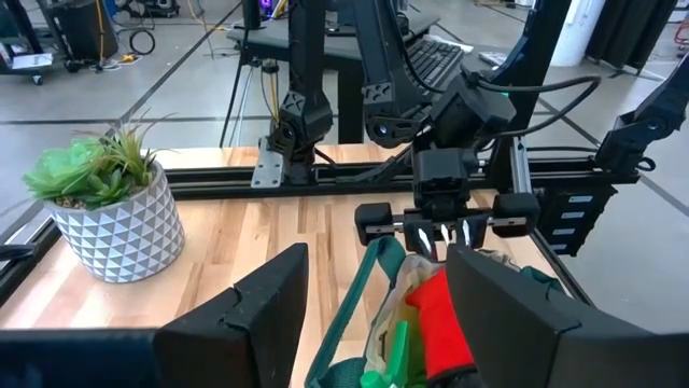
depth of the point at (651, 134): 58.1cm
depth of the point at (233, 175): 64.0cm
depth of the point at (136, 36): 437.3cm
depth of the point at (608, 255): 161.1cm
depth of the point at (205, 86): 329.8cm
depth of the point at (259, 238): 53.0cm
